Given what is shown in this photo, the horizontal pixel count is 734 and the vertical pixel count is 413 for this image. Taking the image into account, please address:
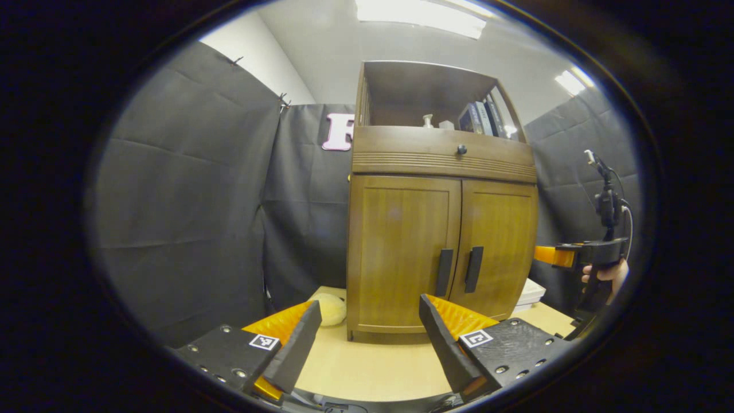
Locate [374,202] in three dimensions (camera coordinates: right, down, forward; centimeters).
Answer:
(1.6, -1.5, 36.9)

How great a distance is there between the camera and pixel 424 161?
0.36 meters

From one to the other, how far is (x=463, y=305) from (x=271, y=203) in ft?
3.21

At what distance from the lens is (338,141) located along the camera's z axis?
0.93 m

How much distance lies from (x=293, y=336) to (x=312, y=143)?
102.4cm

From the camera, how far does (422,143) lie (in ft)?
1.20

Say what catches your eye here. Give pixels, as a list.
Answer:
- light wooden tabletop (373, 367)

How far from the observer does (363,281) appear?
365 millimetres

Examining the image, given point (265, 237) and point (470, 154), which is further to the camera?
point (265, 237)

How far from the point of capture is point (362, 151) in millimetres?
383

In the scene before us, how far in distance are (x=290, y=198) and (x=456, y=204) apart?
2.653 feet

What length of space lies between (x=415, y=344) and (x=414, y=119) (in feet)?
3.57

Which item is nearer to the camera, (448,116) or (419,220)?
(419,220)

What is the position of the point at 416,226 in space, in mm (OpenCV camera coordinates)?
(100, 39, 356)

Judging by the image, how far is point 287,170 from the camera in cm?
91.1

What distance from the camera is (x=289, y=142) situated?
92.0cm

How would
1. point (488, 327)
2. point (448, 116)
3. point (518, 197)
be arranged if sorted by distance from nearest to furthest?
point (488, 327) < point (518, 197) < point (448, 116)

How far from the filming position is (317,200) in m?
0.90
